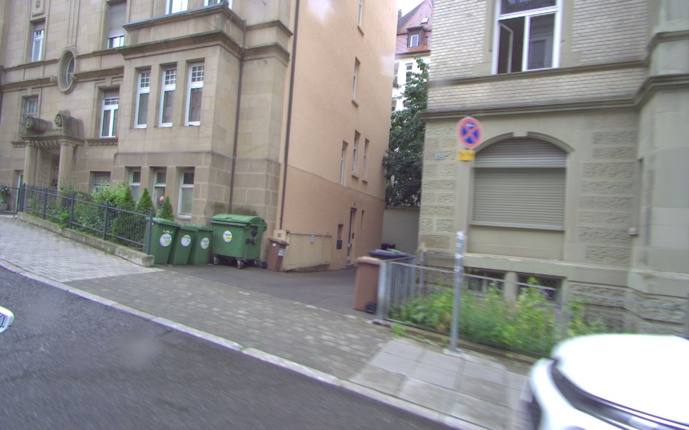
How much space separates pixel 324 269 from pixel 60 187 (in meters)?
9.79

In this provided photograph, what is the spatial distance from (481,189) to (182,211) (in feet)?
28.5

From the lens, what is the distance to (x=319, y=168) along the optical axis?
13.8m

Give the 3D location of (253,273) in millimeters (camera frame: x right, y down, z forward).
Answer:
(-2453, 1251, 9362)

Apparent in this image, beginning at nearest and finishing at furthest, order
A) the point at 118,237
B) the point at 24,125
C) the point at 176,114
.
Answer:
1. the point at 118,237
2. the point at 176,114
3. the point at 24,125

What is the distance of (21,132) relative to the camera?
15741 mm

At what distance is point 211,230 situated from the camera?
9698 millimetres

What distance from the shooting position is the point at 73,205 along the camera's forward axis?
1004 cm

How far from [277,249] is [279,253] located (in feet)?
0.38

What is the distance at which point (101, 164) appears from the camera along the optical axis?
44.1ft

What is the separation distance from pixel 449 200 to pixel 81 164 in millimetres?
14044

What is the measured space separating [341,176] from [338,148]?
55.6 inches

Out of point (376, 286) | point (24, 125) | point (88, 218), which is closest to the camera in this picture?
point (376, 286)

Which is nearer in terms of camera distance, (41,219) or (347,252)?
(41,219)

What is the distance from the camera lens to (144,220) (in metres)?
8.68

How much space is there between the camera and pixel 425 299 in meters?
8.58

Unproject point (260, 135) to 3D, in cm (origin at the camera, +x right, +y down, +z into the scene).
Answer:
(-263, -263, 1087)

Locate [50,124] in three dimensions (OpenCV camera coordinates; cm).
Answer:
(-1225, -402, 1469)

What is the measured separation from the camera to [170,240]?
8.53 m

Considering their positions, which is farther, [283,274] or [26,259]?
[283,274]

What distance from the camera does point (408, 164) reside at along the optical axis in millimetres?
19868

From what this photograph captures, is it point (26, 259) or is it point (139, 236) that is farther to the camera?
point (139, 236)

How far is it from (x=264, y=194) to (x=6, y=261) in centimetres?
584
